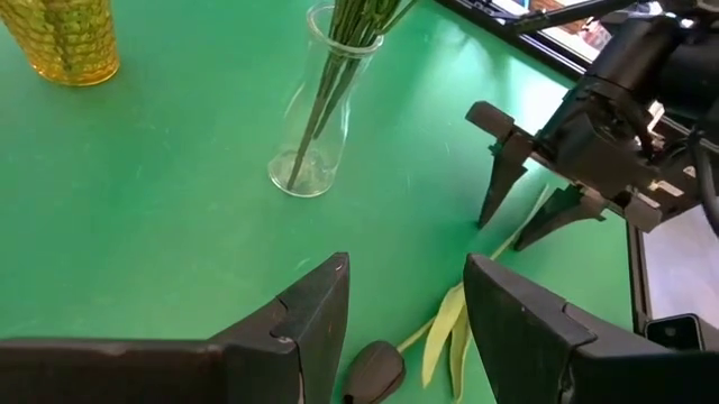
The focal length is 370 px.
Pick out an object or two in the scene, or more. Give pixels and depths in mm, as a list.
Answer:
- bud (374,370): 236 mm

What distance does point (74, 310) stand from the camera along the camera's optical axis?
8.73 inches

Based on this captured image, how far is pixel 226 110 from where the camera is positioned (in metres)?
0.338

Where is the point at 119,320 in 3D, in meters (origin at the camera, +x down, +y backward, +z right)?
(0.072, -0.227, -0.153)

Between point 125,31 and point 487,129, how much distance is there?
0.355 metres

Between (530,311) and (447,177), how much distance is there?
12.94 inches

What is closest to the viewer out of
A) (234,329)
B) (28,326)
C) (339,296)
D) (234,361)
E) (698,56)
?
(234,361)

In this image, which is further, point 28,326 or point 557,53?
point 557,53

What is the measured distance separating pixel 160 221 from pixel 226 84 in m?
0.158

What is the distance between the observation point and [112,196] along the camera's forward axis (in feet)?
0.866

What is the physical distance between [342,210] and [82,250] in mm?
190

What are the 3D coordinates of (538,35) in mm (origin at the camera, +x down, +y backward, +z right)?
(-291, -614, 299)

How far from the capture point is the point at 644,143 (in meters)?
0.277

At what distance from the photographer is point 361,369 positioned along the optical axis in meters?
0.237

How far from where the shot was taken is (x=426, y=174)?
1.247ft

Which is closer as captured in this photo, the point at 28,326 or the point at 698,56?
the point at 28,326

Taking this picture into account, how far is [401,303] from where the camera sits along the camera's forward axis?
0.970 ft

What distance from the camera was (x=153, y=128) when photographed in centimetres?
30.4
